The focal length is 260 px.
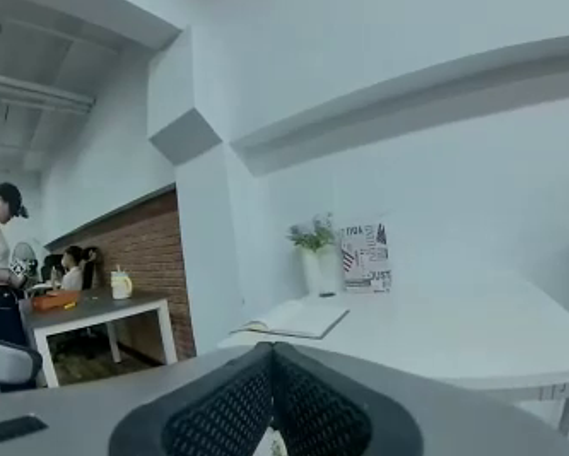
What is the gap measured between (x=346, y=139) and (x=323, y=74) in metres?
0.28

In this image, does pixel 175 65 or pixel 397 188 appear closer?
pixel 397 188

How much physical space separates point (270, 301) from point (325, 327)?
643 mm

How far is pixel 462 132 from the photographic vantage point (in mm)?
787

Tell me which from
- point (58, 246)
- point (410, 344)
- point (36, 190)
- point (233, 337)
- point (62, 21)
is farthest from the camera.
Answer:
point (36, 190)

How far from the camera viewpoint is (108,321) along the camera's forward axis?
82.63 inches

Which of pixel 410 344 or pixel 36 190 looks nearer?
pixel 410 344

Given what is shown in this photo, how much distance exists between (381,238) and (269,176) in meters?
0.61

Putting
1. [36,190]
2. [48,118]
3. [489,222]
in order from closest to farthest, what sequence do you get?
[489,222], [48,118], [36,190]

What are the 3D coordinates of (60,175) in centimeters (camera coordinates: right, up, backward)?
(-344.6, 79.0, -314.7)

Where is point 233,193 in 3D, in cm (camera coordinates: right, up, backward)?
(-23.1, 15.4, -114.3)

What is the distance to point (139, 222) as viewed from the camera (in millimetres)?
1978

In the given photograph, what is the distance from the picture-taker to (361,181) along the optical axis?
3.278 ft

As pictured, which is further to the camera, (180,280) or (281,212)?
(180,280)

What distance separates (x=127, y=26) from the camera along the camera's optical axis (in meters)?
0.97

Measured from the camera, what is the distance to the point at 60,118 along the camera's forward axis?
2.86 m

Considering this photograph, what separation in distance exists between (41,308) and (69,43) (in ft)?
8.15

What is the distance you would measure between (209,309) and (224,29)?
1.48m

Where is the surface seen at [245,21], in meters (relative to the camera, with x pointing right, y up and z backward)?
(-0.189, 1.044, -1.075)

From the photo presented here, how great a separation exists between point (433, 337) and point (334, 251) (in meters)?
0.58

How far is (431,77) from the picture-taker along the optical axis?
2.487ft

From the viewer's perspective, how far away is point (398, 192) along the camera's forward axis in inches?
36.36

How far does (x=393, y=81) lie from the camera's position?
2.546 feet
